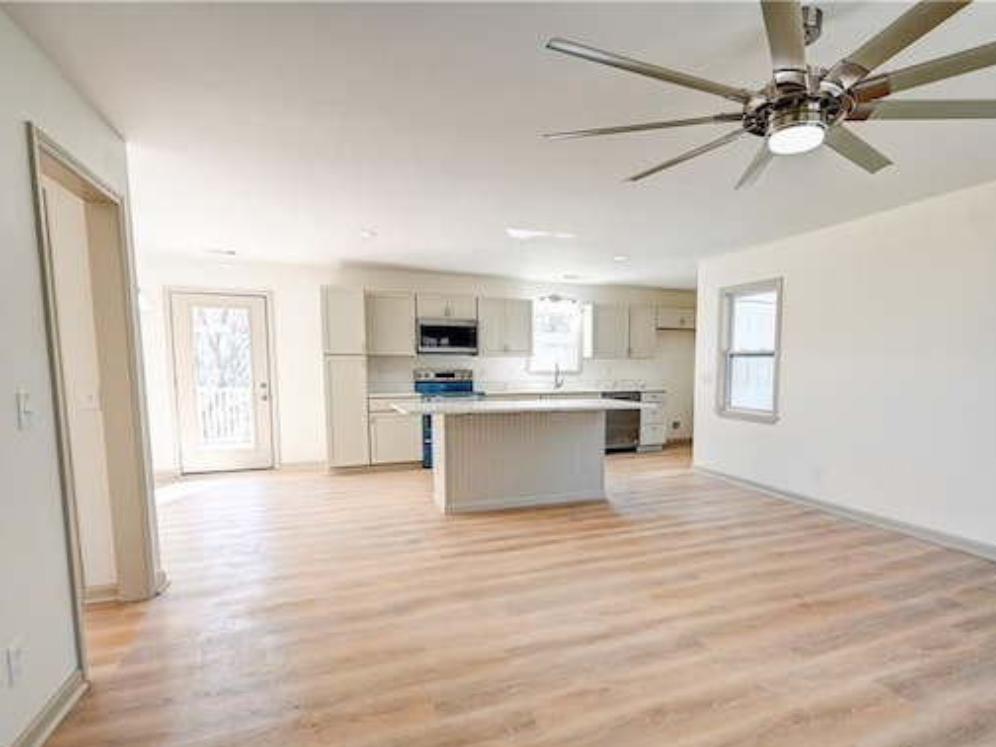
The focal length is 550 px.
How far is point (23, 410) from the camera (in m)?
1.82
